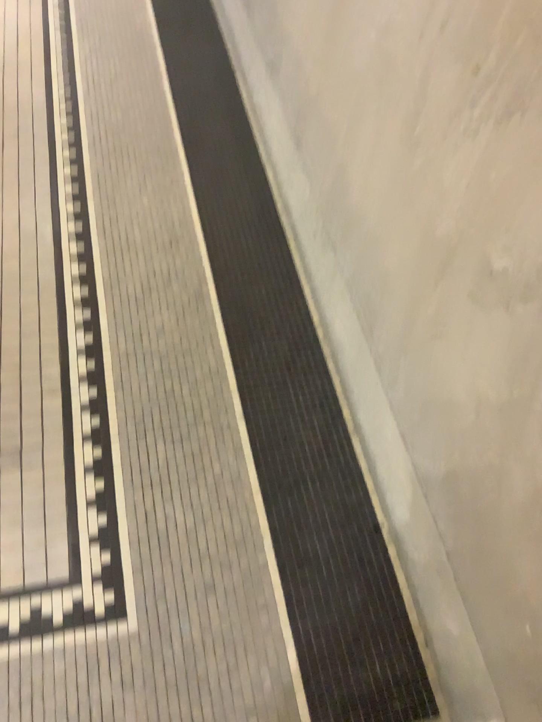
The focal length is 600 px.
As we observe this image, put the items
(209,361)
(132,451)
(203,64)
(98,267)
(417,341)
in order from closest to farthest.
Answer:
(417,341)
(132,451)
(209,361)
(98,267)
(203,64)

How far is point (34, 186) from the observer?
182 cm

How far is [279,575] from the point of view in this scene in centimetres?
130

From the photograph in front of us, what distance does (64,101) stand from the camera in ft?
6.76

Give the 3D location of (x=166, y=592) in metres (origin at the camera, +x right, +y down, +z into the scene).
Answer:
(-0.22, 0.49, 1.25)

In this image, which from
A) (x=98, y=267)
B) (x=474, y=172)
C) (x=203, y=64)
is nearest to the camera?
(x=474, y=172)

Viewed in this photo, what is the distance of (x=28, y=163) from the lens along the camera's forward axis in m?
1.87

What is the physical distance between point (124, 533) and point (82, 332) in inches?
21.5

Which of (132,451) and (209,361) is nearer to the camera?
(132,451)

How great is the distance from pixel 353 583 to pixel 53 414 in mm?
791

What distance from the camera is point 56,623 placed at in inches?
46.4

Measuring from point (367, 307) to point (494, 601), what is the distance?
67 cm

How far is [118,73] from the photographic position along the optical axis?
220 cm

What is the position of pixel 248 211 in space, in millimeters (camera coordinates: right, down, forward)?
(-77, -476, 1925)

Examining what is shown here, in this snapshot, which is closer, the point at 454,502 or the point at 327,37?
the point at 454,502

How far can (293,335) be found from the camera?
168 centimetres

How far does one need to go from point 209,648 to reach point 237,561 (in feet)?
0.60

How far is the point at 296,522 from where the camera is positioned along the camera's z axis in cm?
138

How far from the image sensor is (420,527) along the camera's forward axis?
4.02 feet

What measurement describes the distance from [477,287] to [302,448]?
67 cm

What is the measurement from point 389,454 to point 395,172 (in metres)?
0.60

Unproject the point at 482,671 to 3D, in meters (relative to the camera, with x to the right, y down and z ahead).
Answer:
(0.37, 0.55, 1.06)
